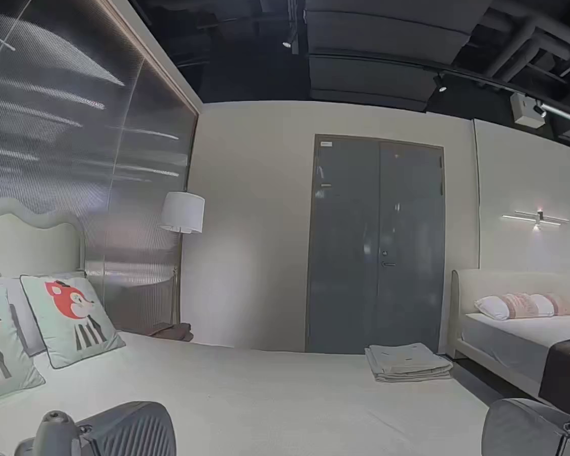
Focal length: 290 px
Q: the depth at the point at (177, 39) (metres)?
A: roughly 3.18 meters
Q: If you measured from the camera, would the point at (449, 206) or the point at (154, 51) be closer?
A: the point at (154, 51)
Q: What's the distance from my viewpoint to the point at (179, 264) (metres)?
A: roughly 3.00 meters
